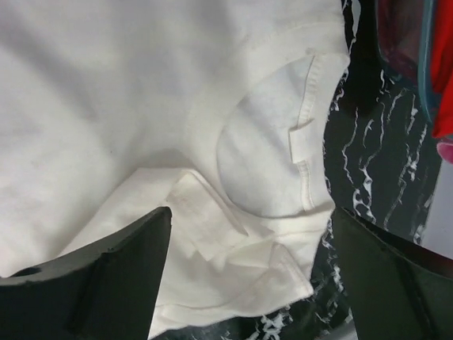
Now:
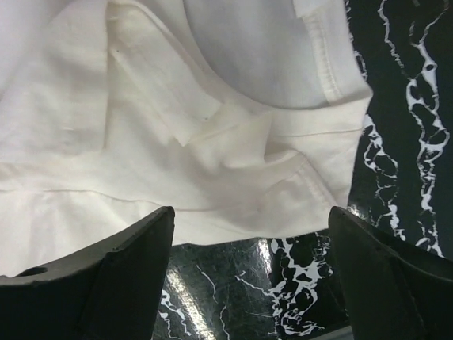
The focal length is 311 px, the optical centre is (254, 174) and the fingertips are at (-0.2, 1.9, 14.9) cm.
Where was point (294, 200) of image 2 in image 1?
[280, 284]
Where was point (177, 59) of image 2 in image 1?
[213, 205]
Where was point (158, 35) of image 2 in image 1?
[200, 188]
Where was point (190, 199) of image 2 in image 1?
[209, 299]
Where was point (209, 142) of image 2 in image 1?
[224, 253]
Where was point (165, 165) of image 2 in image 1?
[192, 277]
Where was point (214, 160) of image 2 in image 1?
[224, 263]
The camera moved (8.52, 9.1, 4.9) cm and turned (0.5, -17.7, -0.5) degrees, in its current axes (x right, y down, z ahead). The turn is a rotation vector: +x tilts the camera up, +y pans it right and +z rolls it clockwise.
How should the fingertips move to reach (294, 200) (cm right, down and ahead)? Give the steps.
Match in image 1: (280, 284)
Lens distortion: small
With the camera's turn undone = (280, 284) rotated by (-0.5, 17.7, 0.5) degrees = (382, 296)
Shift in y = 296 - 200 = 96 px
Pixels from centre = 296 - 174 = 122 px
Depth = (focal length · move down - pixels from centre · move ahead) / shift = (311 · 9.1 - 122 · 4.9) / 96 = (2830.1 - 597.8) / 96 = 2232.3 / 96 = 23.3 cm
Right of the camera = (x - centre x) · depth / focal length = (294 - 254) · 23.3 / 311 = 3.0 cm
Down from the camera = (y - centre y) · depth / focal length = (200 - 174) · 23.3 / 311 = 1.9 cm
Offset = (right, down, depth) - fingertips = (3.0, 1.9, 23.3) - (-0.2, 1.9, 14.9) = (3.2, 0.0, 8.4) cm
Between the fingers? no
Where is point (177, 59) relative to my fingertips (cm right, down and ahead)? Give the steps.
Match in image 1: (213, 205)
Lens distortion: small
With the camera's turn undone = (213, 205) rotated by (-0.5, 17.7, 0.5) degrees = (310, 208)
Shift in y = 208 - 59 = 149 px
Pixels from centre = 208 - 174 = 34 px
Depth = (focal length · move down - pixels from centre · move ahead) / shift = (311 · 9.1 - 34 · 4.9) / 149 = (2830.1 - 166.6) / 149 = 2663.5 / 149 = 17.9 cm
Right of the camera = (x - centre x) · depth / focal length = (177 - 254) · 17.9 / 311 = -4.4 cm
Down from the camera = (y - centre y) · depth / focal length = (59 - 174) · 17.9 / 311 = -6.6 cm
Offset = (right, down, depth) - fingertips = (-4.4, -6.6, 17.9) - (-0.2, 1.9, 14.9) = (-4.2, -8.5, 3.0) cm
Between the fingers? no
